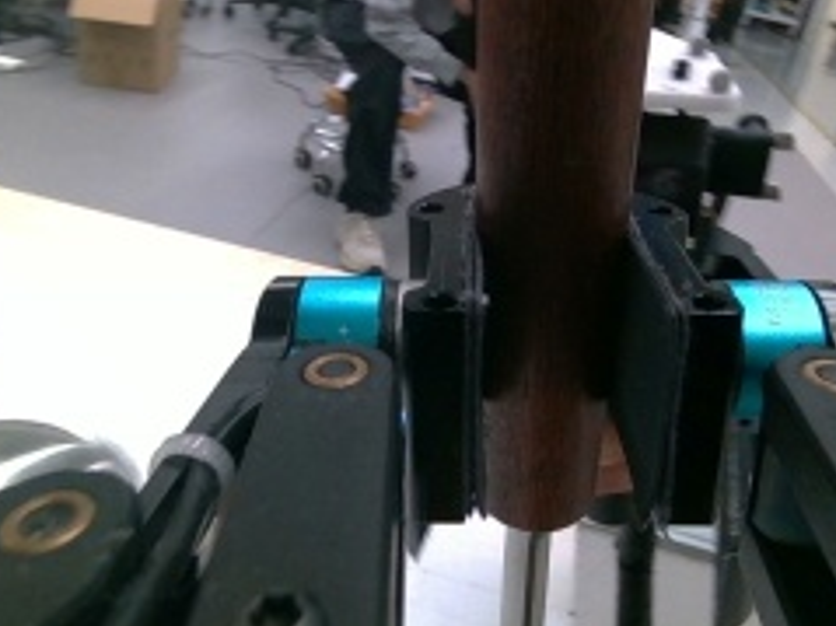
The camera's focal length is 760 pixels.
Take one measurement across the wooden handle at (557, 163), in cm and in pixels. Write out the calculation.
Actual span ≈ 1.8 cm
Endpoints: (482, 161), (633, 165)
Span in the image = √((633 - 482)² + (165 - 161)²) = 151 px
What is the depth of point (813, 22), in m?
5.12
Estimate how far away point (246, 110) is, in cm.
299.0
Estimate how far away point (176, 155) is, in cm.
244.8
